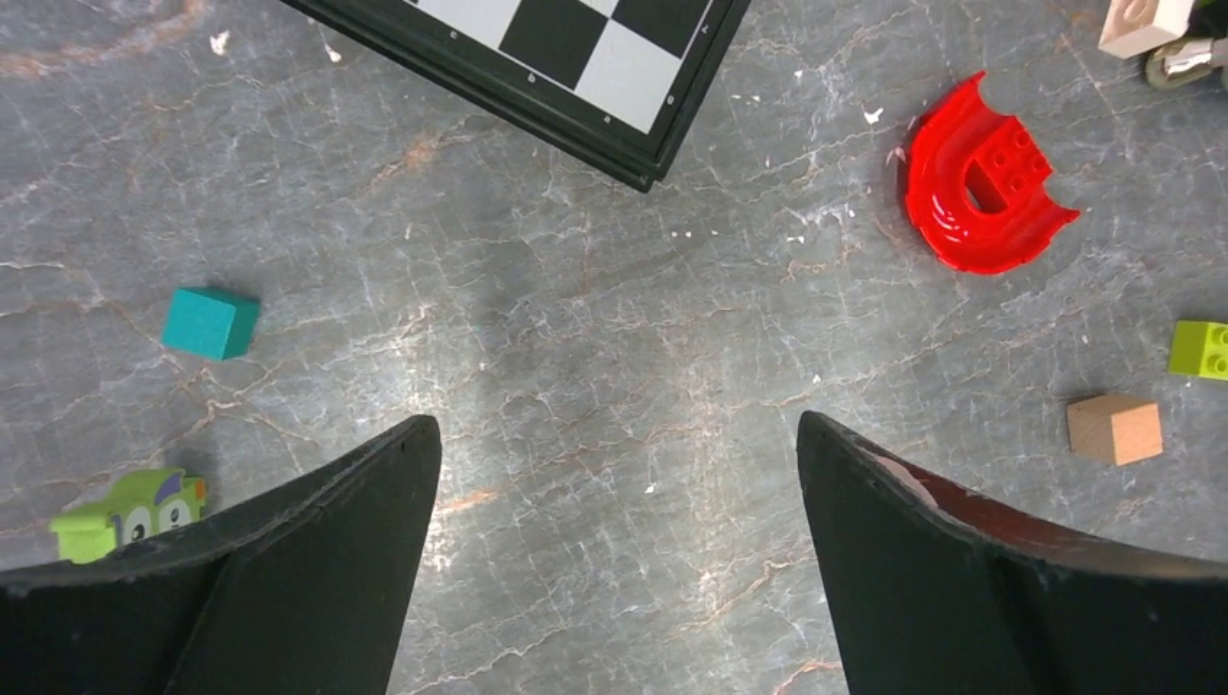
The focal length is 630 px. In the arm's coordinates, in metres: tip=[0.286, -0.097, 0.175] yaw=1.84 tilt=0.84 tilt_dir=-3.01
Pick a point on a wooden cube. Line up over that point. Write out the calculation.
Wooden cube: at (1111, 420)
Where the gripper would land: (568, 370)
Offset right in the picture: about 0.290 m
Offset up in the picture: about -0.030 m
Picture right, in the arm's axes = (cos(yaw), sin(yaw)) = (cos(1.84), sin(1.84)) = (-0.266, 0.964)
Picture up, in the arm's axes = (-sin(yaw), cos(yaw)) = (-0.964, -0.266)
Move = offset right * picture right + offset up * picture up = 0.290 * (-0.266, 0.964) + (-0.030) * (-0.964, -0.266) = (-0.048, 0.288) m
Target = tip + move = (0.286, -0.097) + (-0.048, 0.288) = (0.238, 0.191) m
Length of the move = sqrt((-0.048)^2 + 0.288^2) = 0.292 m
Already lined up (within 0.02 m)? 0.292 >= 0.02, so no
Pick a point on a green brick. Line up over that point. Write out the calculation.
Green brick: at (210, 317)
Where the gripper would land: (568, 370)
Offset right in the picture: about -0.152 m
Offset up in the picture: about 0.026 m
Picture right, in the arm's axes = (cos(yaw), sin(yaw)) = (cos(1.84), sin(1.84)) = (-0.266, 0.964)
Picture up, in the arm's axes = (-sin(yaw), cos(yaw)) = (-0.964, -0.266)
Move = offset right * picture right + offset up * picture up = -0.152 * (-0.266, 0.964) + 0.026 * (-0.964, -0.266) = (0.015, -0.153) m
Target = tip + move = (0.286, -0.097) + (0.015, -0.153) = (0.301, -0.250) m
Length of the move = sqrt(0.015^2 + (-0.153)^2) = 0.154 m
Already lined up (within 0.02 m)? 0.154 >= 0.02, so no
